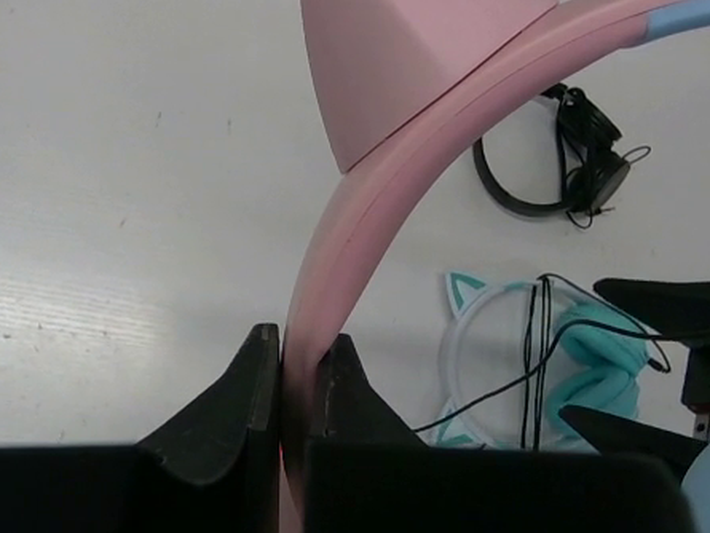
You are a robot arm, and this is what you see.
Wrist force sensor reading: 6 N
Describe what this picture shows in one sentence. A black gripper holds a curved pink band with a pointed ear shape above a white surface, where a black pair of headphones and a white and teal pair with cat ears are lying.
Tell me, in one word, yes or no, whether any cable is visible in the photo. Yes
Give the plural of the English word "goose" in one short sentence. The plural of "goose" is "geese".
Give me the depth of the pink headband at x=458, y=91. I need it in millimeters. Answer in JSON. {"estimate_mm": 101}
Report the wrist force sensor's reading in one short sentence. The wrist force sensor reads 6 N.
